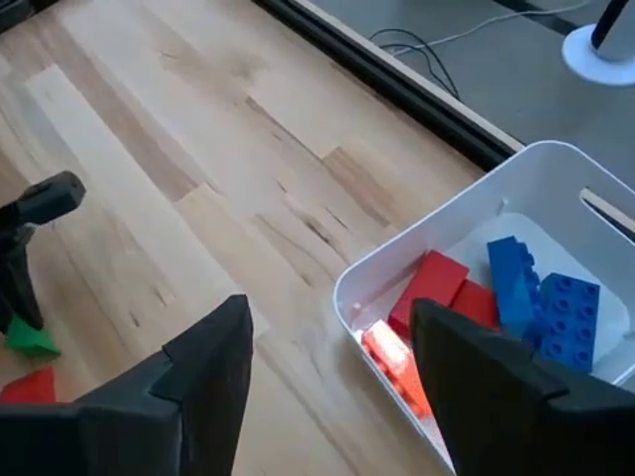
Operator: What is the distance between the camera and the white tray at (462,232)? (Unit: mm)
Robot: 338 millimeters
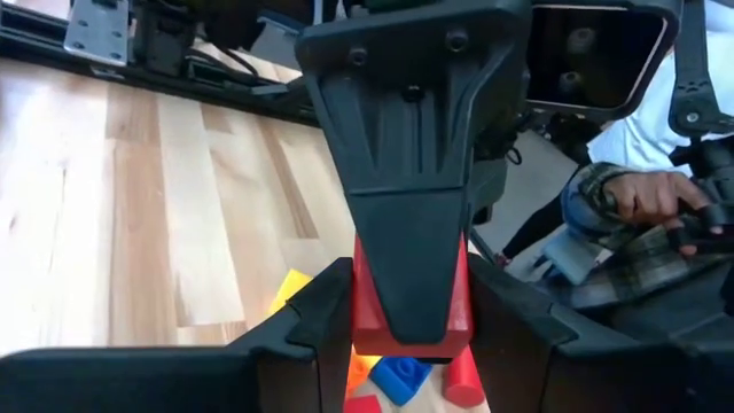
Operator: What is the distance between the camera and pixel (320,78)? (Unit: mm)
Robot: 100 millimeters
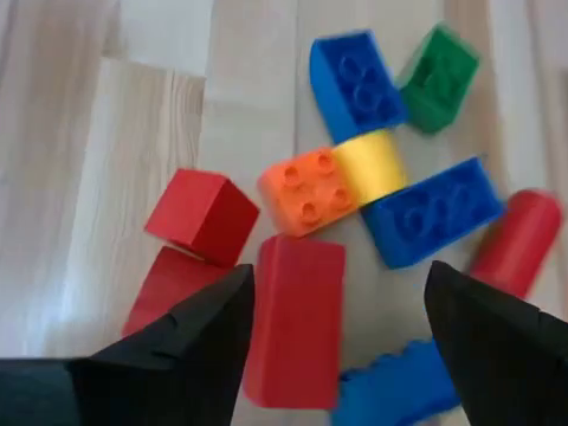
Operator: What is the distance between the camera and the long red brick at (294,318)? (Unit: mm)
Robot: 136 millimeters
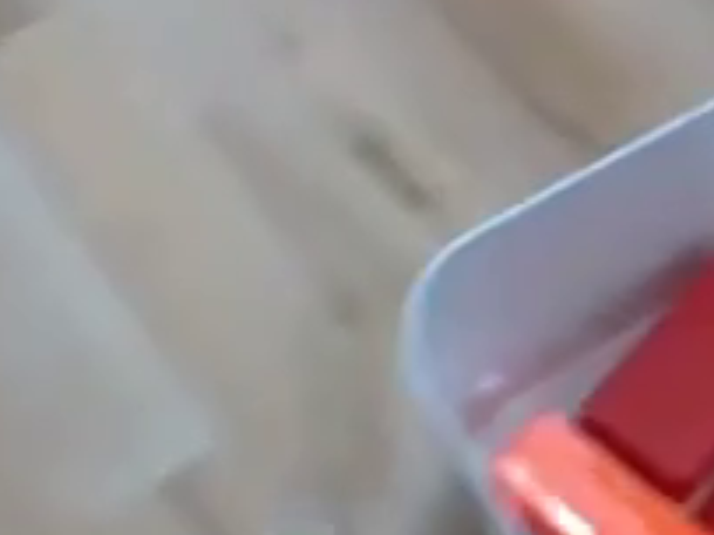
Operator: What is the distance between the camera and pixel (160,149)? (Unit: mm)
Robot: 336 millimeters
